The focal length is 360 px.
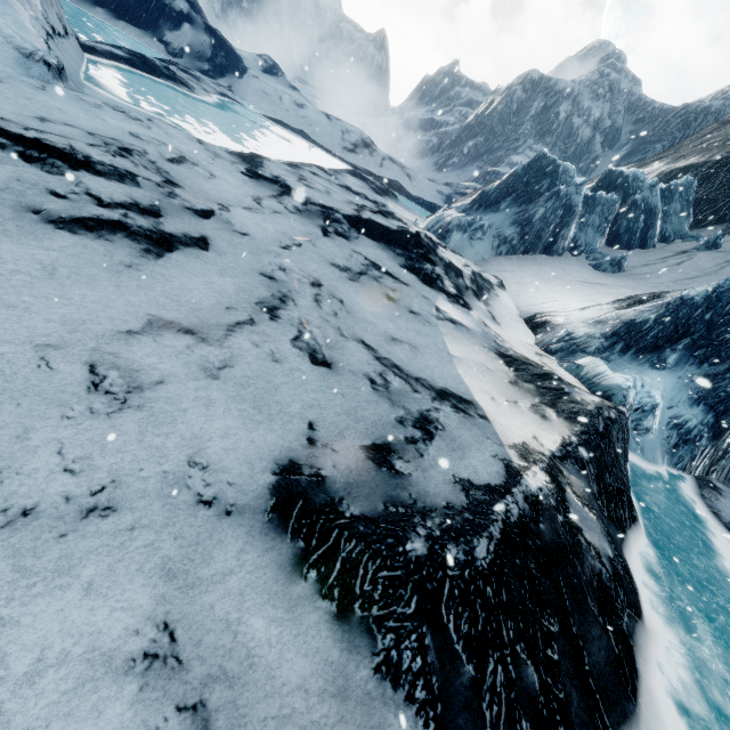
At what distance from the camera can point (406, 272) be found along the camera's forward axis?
12.7m

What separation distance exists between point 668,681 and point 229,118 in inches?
1276

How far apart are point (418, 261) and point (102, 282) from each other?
10265mm

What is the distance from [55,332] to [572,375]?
13205 mm

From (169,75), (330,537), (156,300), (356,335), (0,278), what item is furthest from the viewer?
(169,75)

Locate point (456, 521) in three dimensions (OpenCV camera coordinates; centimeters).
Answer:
(110, 188, 438)

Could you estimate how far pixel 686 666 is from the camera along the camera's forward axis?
577 cm

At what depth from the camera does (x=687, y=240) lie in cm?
2627

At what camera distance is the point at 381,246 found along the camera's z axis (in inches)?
524

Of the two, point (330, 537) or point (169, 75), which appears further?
point (169, 75)

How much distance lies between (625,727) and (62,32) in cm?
2696

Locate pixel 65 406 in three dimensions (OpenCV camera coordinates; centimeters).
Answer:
(-307, 43, 374)

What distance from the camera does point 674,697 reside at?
205 inches

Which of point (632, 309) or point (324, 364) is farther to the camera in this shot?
point (632, 309)

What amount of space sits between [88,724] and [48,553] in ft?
3.98

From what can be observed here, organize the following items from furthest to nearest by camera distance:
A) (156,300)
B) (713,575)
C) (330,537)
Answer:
1. (713,575)
2. (156,300)
3. (330,537)

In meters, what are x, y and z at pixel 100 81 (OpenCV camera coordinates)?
(-11.79, -12.66, 16.30)

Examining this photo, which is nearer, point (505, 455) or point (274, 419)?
point (274, 419)

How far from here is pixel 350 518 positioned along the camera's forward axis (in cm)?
412

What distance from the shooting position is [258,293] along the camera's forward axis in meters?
7.41

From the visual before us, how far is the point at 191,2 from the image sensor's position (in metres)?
35.2

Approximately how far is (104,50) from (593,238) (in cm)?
3166

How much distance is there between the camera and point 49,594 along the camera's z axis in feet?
8.88
